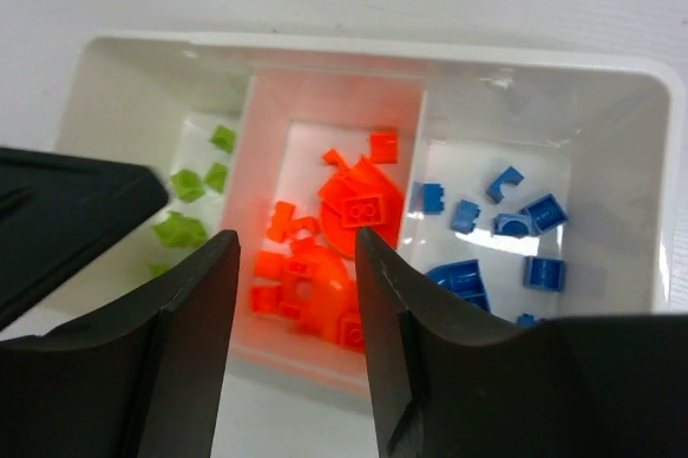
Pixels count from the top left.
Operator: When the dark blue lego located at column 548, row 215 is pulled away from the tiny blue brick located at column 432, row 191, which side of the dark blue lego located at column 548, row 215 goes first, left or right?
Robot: Right
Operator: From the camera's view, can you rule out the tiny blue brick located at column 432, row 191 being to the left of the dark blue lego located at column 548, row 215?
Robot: No
